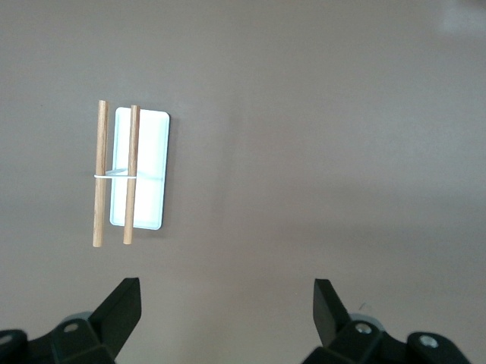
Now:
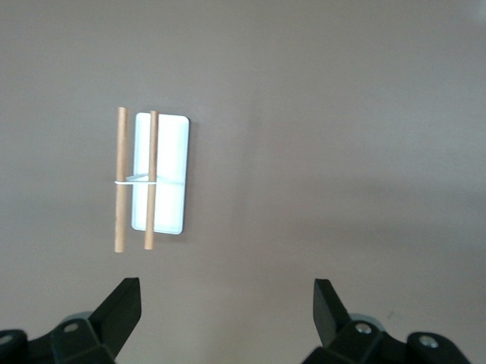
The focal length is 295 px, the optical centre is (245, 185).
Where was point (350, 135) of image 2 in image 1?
[326, 134]
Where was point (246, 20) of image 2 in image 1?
[227, 20]
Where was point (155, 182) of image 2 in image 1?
[135, 176]
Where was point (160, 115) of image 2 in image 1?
[141, 110]
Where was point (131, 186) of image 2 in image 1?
[110, 180]
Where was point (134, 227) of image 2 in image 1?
[111, 222]
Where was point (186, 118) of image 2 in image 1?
[166, 114]
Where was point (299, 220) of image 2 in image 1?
[277, 215]
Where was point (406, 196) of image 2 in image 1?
[377, 193]
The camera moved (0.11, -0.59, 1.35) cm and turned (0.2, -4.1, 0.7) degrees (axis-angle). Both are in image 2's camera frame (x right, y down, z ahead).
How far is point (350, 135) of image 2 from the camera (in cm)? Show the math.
Match in image 1: (326, 134)
Lens distortion: small
Without the rotation = (326, 134) rotated by (-0.2, 4.1, -0.7) degrees = (348, 133)
Disparity in x = 348 - 350 = -2 px, too small to triangulate
Depth ~ 56.4 cm
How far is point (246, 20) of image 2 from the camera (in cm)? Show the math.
Match in image 1: (227, 20)
Lens distortion: small
Without the rotation = (227, 20) rotated by (-0.2, 4.1, -0.7) degrees = (246, 22)
Disparity in y = 22 - 20 = 2 px, too small to triangulate
Depth ~ 55.3 cm
